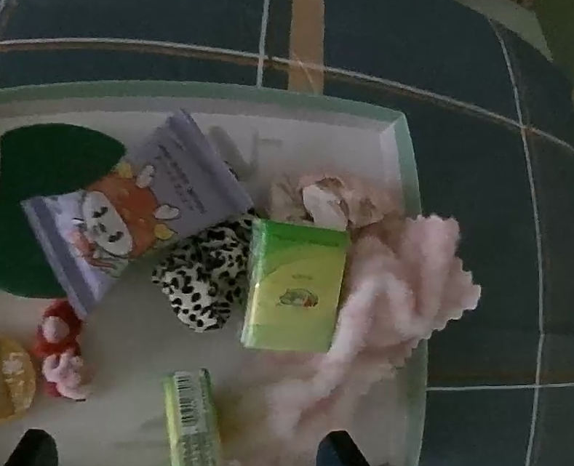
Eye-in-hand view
(1) Is the leopard-print scrunchie at <204, 281> at a shallower depth than the surface at <447, 256>? Yes or no?
Solution: Yes
(2) Is the larger green tissue pack at <295, 285> at a shallower depth than the blue plaid cover at <139, 23>? Yes or no?
Solution: Yes
(3) Is the surface at <470, 251> at a shallower depth than the narrow green tissue pack at <195, 441>? Yes or no?
Solution: No
